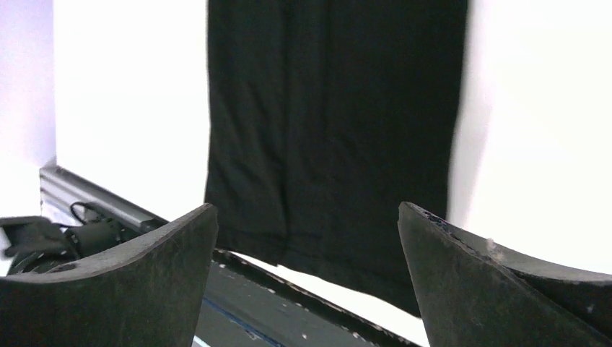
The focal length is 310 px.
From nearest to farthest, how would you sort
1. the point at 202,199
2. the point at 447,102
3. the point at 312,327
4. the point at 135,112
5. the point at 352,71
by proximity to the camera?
1. the point at 447,102
2. the point at 352,71
3. the point at 312,327
4. the point at 202,199
5. the point at 135,112

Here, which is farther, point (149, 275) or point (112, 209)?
point (112, 209)

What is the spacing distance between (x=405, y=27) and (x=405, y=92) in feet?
0.17

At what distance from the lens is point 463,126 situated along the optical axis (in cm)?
22.9

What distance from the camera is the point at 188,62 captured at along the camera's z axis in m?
0.38

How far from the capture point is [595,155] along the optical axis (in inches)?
7.58

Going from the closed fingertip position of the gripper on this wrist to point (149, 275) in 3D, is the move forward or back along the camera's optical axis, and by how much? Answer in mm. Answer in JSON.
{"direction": "back", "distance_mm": 64}

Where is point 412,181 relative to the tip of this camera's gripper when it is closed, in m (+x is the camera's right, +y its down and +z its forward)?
(0.085, -0.012, 0.101)

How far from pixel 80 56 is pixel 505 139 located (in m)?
0.62

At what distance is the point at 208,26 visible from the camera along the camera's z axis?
0.35 metres

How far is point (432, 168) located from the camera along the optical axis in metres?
0.24

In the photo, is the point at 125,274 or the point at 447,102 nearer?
the point at 125,274

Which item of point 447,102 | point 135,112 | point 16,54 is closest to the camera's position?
point 447,102

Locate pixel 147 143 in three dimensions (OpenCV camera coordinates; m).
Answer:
(-0.228, -0.044, 0.437)

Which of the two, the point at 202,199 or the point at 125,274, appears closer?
the point at 125,274

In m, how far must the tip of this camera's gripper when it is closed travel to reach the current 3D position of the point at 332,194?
0.14

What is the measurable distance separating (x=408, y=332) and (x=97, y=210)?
0.51m

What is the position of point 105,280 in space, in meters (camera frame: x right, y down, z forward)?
(-0.044, 0.023, 0.067)

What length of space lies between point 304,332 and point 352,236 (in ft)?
0.41

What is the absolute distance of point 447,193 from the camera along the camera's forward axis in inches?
9.41

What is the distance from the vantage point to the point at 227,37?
1.104ft

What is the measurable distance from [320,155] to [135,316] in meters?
0.23

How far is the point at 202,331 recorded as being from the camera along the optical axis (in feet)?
1.32

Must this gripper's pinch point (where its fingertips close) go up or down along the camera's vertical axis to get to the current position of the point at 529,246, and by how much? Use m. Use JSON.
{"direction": "down", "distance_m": 0.033}

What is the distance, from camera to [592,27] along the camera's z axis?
18.8 cm

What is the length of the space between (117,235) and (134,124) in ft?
0.57

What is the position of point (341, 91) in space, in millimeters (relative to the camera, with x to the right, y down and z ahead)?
(29, -73, 274)
